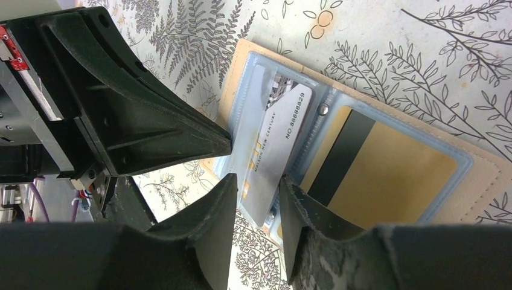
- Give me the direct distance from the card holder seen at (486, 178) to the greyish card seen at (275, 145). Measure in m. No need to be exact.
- Approximately 0.10m.
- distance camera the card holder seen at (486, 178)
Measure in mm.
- Roughly 102mm.
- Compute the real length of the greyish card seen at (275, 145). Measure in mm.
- Roughly 90mm.
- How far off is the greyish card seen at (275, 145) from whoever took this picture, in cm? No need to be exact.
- It's roughly 16cm from the lens.
